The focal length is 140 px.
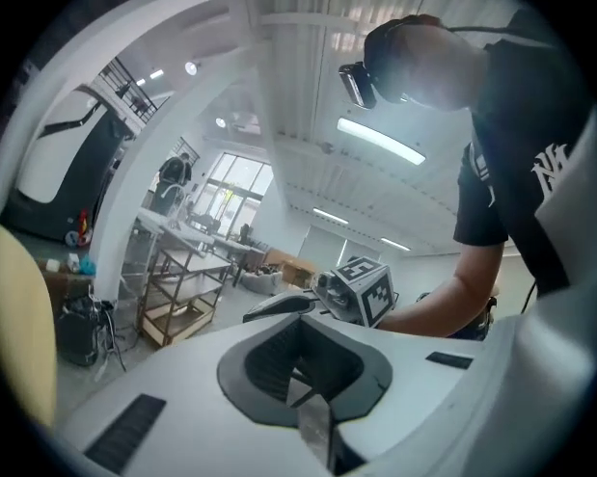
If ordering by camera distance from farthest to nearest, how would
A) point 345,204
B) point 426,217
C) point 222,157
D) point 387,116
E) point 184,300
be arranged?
point 222,157 > point 345,204 > point 426,217 > point 387,116 > point 184,300

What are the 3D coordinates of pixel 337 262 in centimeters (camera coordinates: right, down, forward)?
(152.7, 95.9, 562.0)

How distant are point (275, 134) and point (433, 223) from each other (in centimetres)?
410.8

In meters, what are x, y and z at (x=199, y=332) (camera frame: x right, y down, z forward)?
(-0.873, 0.825, 1.003)

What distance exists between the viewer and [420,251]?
446.6cm

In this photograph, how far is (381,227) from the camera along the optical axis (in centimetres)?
448.0

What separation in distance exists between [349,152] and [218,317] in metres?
3.036

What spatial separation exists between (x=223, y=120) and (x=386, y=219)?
24.162 ft

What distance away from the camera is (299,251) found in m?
5.583

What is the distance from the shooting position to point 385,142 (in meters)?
1.395

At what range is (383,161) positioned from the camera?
204.1 centimetres

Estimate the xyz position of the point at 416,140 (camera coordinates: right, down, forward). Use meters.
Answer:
(1.550, -1.313, 1.394)

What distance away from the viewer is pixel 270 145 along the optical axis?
2.441 metres

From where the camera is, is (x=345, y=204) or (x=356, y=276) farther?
(x=345, y=204)

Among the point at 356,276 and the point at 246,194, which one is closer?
the point at 356,276

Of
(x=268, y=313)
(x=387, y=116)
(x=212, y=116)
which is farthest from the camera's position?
(x=212, y=116)

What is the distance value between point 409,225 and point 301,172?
10.789 ft

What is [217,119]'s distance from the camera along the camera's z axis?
474.6 cm

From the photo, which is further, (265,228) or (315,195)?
(265,228)

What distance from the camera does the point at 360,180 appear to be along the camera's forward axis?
2790mm

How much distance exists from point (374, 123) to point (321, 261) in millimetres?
4758

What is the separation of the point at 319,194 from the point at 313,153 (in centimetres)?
179.5

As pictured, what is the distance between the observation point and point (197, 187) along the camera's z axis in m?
5.883
